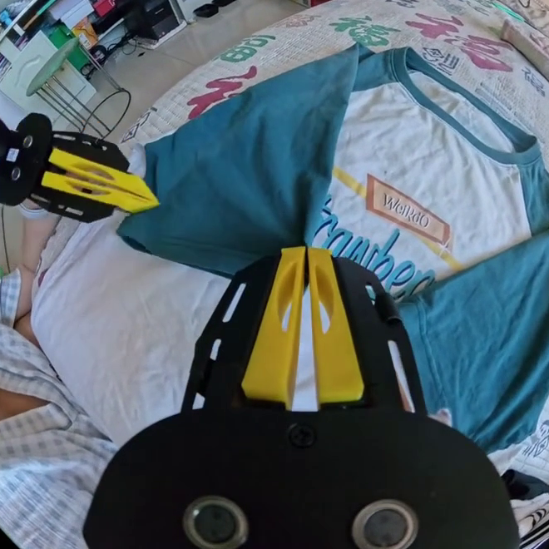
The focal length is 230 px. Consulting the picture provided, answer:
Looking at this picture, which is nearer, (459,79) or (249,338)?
(249,338)

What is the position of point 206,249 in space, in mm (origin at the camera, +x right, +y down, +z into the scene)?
(-64, -22, 217)

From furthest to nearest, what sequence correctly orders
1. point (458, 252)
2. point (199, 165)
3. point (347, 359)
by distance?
point (199, 165)
point (458, 252)
point (347, 359)

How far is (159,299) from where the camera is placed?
22.4 centimetres

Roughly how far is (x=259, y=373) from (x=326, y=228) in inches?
6.29

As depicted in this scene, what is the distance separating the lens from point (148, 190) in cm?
21.3

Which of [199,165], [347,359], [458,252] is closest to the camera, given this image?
[347,359]

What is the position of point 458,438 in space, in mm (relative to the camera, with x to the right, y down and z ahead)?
(43, 42, 38)

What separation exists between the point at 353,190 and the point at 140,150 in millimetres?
261

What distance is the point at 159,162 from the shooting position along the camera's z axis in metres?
0.235

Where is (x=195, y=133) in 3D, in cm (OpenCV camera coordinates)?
(-9.6, -15.8, 23.3)

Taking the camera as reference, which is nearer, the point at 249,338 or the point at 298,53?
the point at 249,338

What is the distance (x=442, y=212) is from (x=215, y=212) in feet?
0.712

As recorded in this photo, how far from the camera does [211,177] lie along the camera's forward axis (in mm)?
223

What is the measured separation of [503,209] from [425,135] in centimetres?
11.8

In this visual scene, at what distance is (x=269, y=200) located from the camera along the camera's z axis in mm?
209

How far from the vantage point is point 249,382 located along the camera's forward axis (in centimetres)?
6.5

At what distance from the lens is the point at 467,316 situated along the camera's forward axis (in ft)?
0.528

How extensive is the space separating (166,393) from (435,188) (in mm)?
331

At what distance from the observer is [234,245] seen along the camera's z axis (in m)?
0.210

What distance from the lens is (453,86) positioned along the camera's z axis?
181 millimetres

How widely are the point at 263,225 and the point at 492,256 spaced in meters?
0.226

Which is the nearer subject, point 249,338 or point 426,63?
point 249,338
